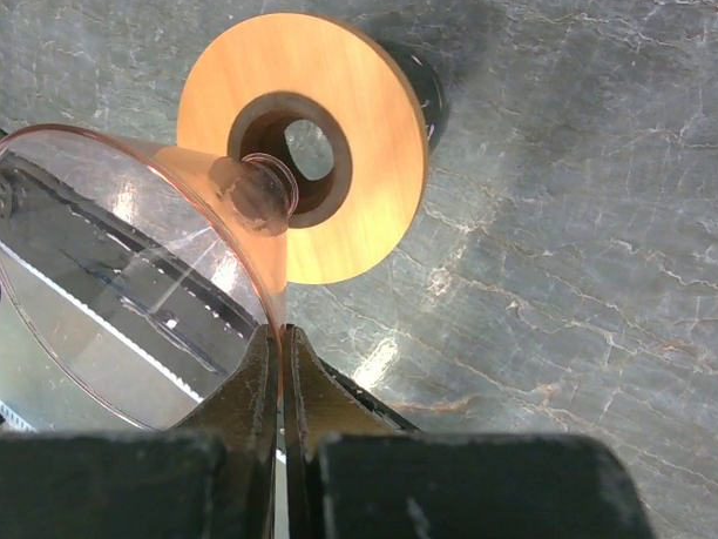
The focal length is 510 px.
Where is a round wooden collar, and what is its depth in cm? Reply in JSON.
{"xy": [291, 68], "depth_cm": 20.4}
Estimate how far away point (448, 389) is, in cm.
41.4
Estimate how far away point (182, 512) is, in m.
0.03
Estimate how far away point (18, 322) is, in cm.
67.7
